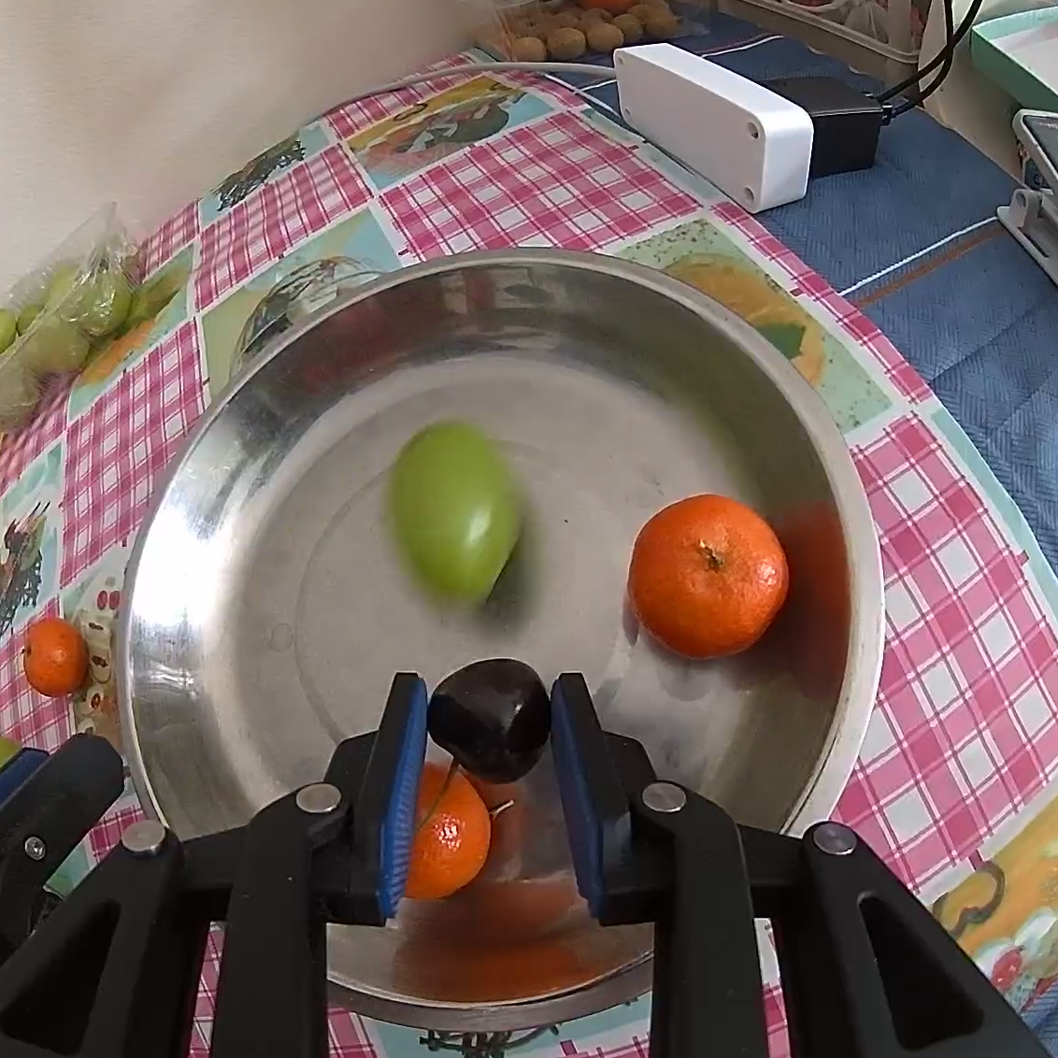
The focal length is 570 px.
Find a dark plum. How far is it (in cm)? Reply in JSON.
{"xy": [491, 721], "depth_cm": 11.2}
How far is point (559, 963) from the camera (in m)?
0.107
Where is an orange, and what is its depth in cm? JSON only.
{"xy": [446, 837], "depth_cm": 11.9}
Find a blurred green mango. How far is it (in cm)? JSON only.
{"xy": [455, 526], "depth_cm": 14.6}
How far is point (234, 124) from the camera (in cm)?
33.7
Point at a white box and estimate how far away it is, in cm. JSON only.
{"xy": [715, 124], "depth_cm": 17.6}
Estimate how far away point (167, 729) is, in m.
0.165
